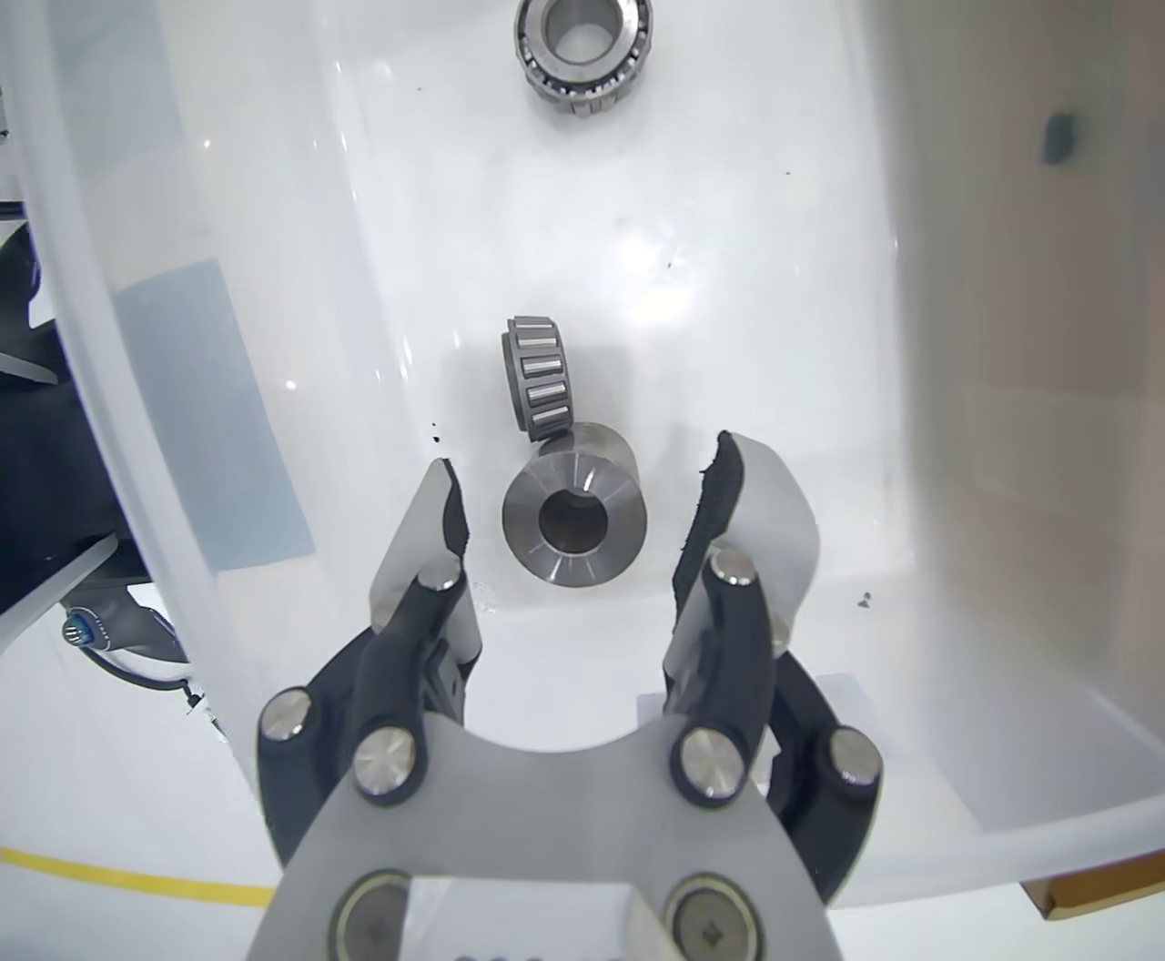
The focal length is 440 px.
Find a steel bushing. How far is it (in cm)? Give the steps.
Pixel: (573, 519)
Edge pixels: (502, 523), (640, 491)
Span in pixels = sqrt((640 - 502)**2 + (523 - 491)**2) = 142 px
True span ~ 3.7 cm
Depth = focal length * true span / span in pixels = 440 * 3.7 / 142 = 11.5 cm
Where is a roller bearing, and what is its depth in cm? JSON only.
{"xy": [537, 388], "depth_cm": 11.7}
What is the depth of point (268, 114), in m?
0.139
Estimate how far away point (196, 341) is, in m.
0.162
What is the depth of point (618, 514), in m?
0.113
